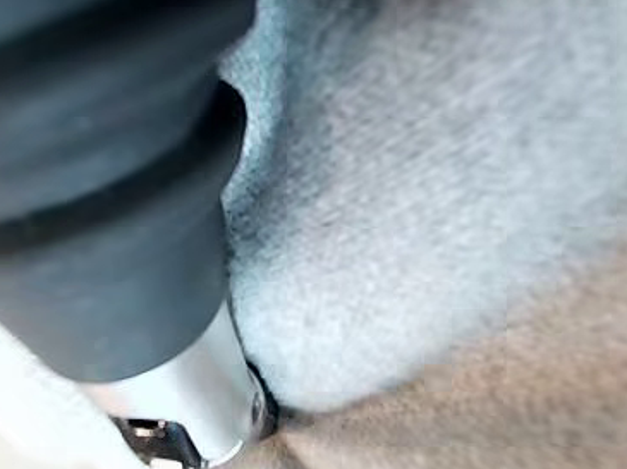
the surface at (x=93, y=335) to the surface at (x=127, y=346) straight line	0.006 meters
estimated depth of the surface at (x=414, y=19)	0.070 meters
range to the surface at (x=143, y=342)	0.081 meters
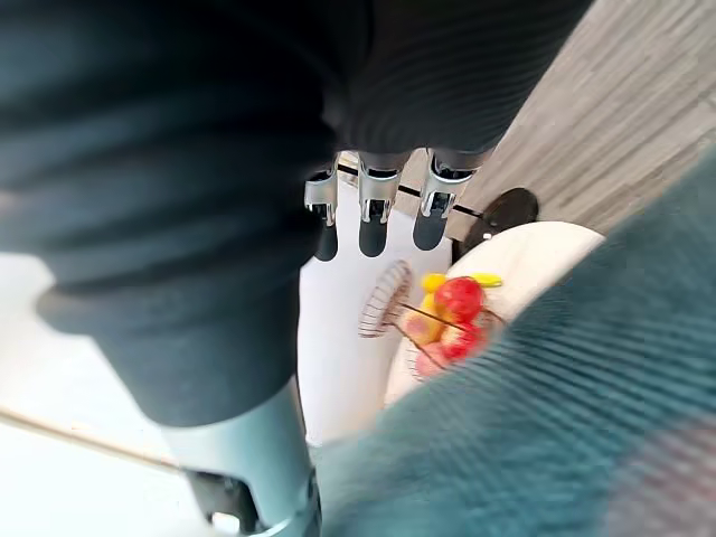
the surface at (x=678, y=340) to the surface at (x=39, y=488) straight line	0.859 meters
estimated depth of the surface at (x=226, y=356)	0.061 meters
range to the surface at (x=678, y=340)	0.071 meters
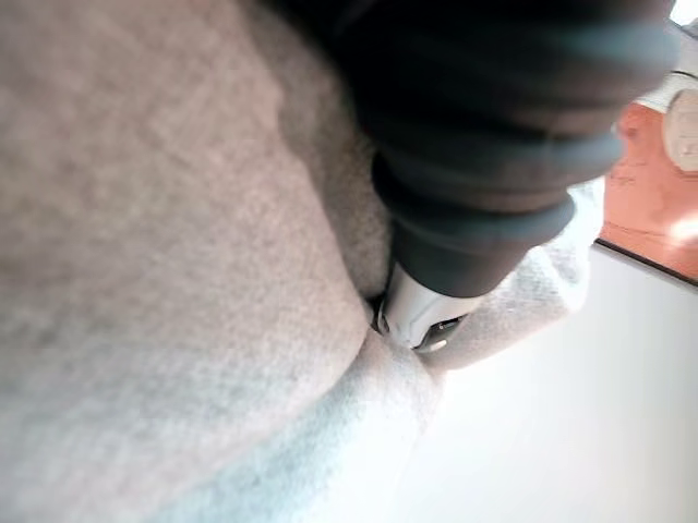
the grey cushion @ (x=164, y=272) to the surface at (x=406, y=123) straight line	0.047 meters
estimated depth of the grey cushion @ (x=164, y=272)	0.053 meters
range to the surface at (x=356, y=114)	0.069 meters
